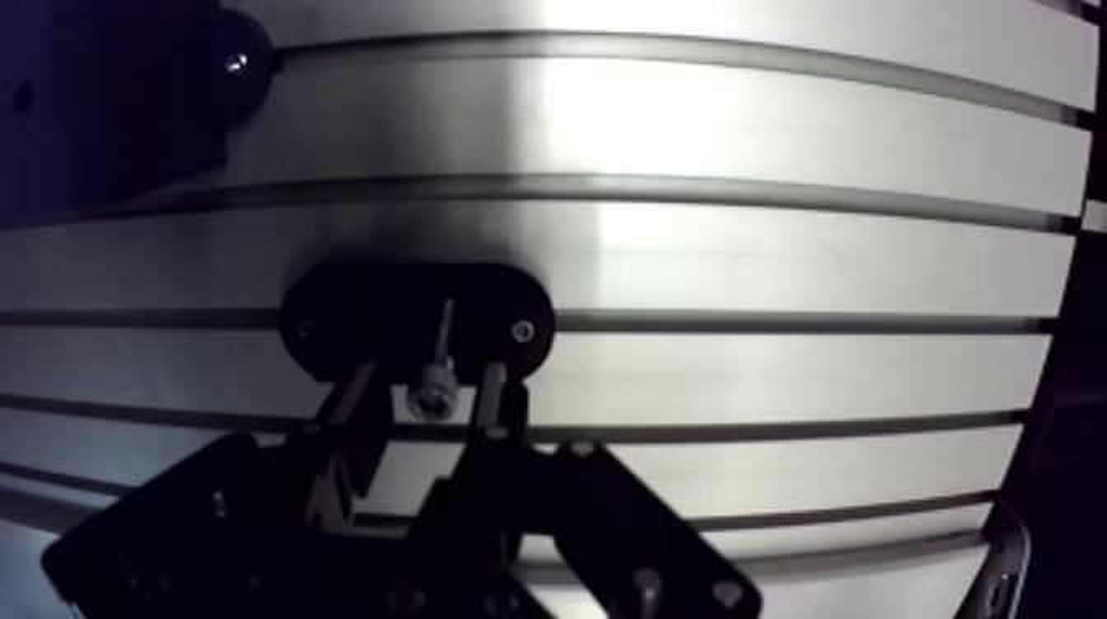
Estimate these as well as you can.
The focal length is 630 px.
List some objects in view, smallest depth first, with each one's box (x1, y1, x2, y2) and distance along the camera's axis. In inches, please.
- black plastic bracket: [0, 0, 273, 226]; 5.4 in
- black oval plate: [278, 262, 555, 384]; 8.7 in

